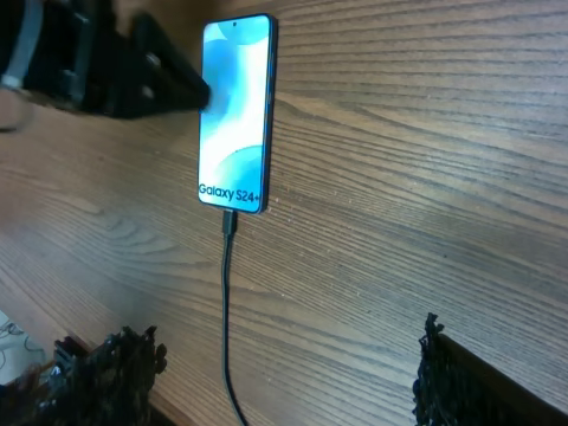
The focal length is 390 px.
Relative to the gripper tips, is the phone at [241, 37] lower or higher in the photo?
The phone at [241, 37] is higher in the photo.

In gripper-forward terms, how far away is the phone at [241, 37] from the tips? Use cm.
Looks like 26.6 cm.

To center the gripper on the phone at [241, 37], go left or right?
Confirmed: left.

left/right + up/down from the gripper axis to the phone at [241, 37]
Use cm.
Move 4.1 cm to the left and 7.0 cm up.

